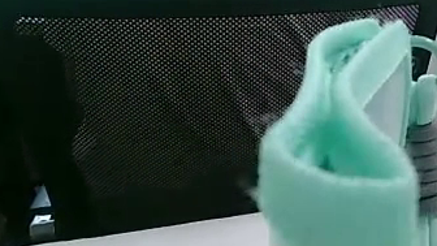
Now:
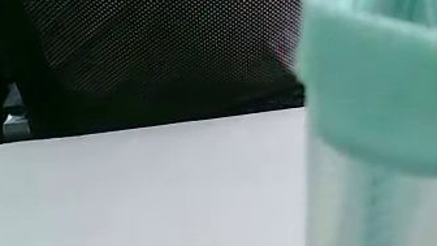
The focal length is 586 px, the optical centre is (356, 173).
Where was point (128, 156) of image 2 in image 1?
out of view
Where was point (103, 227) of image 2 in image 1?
out of view
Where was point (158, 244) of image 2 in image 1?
out of view
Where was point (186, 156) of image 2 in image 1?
out of view
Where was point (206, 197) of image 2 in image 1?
out of view
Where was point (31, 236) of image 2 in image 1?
out of view
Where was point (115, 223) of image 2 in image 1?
out of view
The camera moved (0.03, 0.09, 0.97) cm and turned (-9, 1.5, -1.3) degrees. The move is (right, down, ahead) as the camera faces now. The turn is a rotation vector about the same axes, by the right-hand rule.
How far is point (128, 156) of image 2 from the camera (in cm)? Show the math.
Same point in image 1: out of view, so can't triangulate
Estimated depth ≈ 42.2 cm
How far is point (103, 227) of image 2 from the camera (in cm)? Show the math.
Same point in image 1: out of view, so can't triangulate
Estimated depth ≈ 36.0 cm
